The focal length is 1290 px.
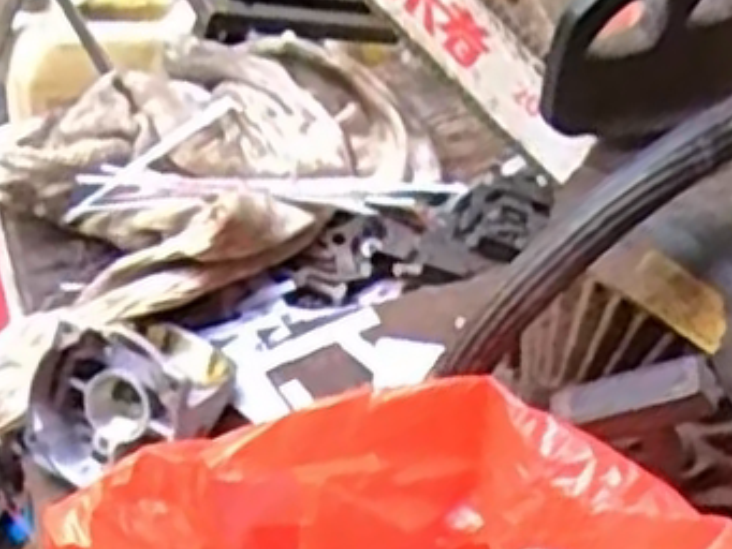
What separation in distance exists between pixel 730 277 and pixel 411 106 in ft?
1.144

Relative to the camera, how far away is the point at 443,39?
2.745ft

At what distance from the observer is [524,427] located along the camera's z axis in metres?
0.541

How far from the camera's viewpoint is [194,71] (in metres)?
0.846

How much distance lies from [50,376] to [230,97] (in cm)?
23.5

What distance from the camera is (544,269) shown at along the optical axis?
21.32 inches

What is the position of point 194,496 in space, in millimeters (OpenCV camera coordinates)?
(-67, 87, 504)

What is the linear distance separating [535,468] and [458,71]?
363mm

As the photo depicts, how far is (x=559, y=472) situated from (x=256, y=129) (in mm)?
347

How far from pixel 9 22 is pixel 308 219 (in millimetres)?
955

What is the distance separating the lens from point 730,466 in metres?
0.569

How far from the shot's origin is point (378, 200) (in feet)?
2.595

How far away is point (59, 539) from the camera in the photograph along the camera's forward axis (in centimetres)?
48.7

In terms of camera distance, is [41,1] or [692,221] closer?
[692,221]

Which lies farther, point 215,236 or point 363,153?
point 363,153

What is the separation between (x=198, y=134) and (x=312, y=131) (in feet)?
0.232

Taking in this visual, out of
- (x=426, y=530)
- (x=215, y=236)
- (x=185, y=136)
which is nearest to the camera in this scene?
(x=426, y=530)

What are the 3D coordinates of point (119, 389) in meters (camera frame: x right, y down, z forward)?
(-0.129, 0.060, 0.672)

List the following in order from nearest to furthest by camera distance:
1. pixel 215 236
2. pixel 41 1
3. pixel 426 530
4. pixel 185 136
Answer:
pixel 426 530, pixel 215 236, pixel 185 136, pixel 41 1

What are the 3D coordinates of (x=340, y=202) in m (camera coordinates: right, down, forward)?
(-0.016, -0.044, 0.784)

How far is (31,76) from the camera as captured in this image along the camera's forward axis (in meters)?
1.655

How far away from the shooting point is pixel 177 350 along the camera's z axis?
718 millimetres

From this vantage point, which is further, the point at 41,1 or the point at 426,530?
the point at 41,1
